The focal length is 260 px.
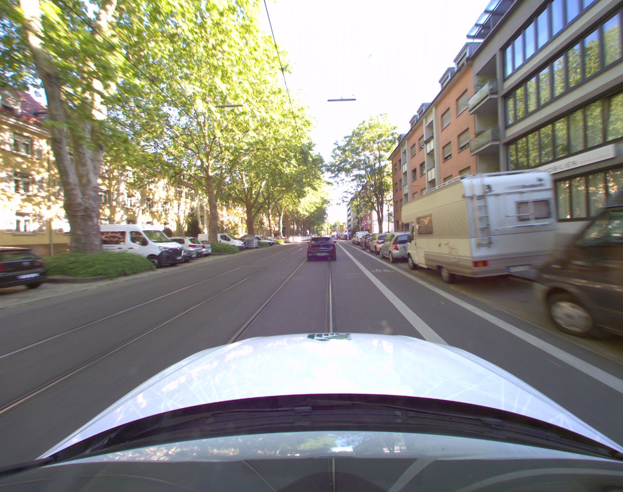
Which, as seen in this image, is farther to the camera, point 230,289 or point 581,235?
point 230,289

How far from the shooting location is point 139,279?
11.5 meters

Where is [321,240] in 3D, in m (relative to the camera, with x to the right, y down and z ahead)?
(0.63, -0.32, 14.81)

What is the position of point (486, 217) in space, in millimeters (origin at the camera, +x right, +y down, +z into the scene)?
(4238, -678, 6117)

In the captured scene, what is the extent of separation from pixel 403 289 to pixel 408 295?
29.6 inches

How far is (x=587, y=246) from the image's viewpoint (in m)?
3.49

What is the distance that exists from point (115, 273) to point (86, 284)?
4.44 ft

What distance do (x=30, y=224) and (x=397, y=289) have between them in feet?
92.6

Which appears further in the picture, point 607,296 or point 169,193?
point 169,193

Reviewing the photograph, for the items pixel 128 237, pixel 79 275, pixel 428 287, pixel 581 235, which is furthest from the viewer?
pixel 128 237

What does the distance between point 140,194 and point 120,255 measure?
2463 cm

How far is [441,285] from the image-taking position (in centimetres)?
768

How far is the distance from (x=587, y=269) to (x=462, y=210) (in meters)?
3.21

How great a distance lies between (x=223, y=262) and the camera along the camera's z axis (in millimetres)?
17039

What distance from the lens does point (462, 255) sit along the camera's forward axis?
6.66 meters

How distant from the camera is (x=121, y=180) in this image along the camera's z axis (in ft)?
97.6

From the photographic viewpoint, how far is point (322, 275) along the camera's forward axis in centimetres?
969

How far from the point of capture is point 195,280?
398 inches

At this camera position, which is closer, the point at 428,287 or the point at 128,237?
the point at 428,287

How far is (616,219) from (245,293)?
7.11 metres

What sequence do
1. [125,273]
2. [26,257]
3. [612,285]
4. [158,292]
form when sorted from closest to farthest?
[612,285] < [158,292] < [26,257] < [125,273]

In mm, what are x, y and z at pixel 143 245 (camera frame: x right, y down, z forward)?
(-8880, -51, 14676)

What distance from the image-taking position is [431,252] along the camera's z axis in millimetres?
8591
